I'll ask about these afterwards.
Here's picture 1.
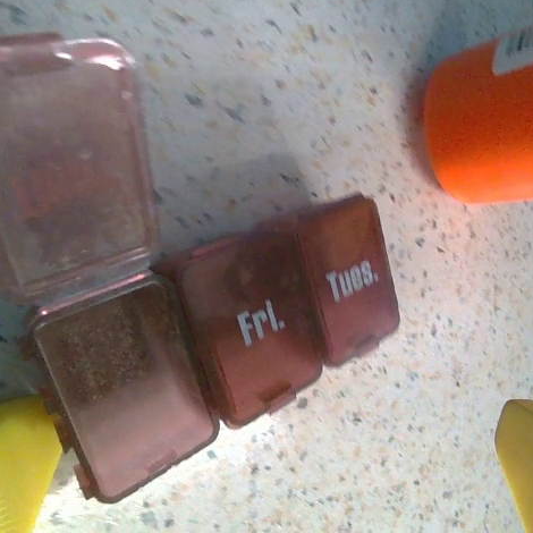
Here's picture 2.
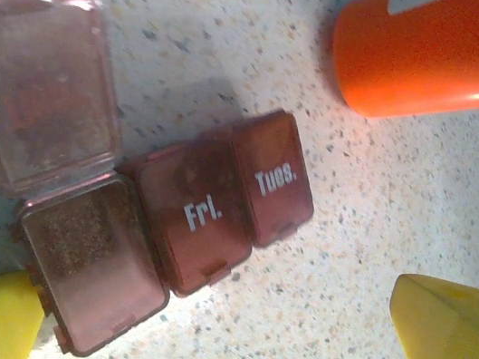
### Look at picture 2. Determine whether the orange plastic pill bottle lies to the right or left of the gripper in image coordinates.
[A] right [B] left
A

